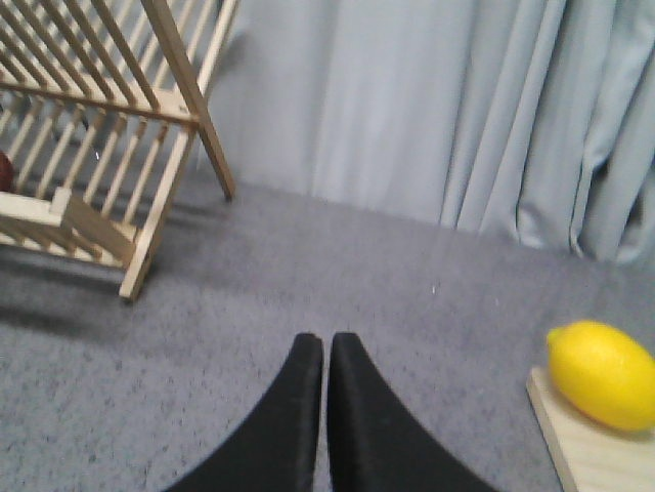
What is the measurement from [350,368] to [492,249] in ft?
2.127

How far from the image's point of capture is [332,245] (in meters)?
0.626

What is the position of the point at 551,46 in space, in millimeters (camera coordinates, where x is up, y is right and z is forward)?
(221, 276, 630)

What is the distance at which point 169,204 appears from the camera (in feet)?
1.601

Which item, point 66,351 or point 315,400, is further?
point 66,351

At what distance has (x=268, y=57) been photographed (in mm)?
687

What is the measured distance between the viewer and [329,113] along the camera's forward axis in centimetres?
73.2

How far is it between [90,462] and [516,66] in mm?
615

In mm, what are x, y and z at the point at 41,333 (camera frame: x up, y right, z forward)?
(-83, -221, 393)

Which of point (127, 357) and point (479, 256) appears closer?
point (127, 357)

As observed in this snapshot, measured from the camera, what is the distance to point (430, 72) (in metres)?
0.670

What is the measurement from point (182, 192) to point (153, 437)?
0.424 m

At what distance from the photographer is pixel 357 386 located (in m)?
0.087

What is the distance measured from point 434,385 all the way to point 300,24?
0.486m

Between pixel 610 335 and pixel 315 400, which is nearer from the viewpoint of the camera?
pixel 315 400

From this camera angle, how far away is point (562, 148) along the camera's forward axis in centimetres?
67.2

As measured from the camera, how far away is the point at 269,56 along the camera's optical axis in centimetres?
68.7
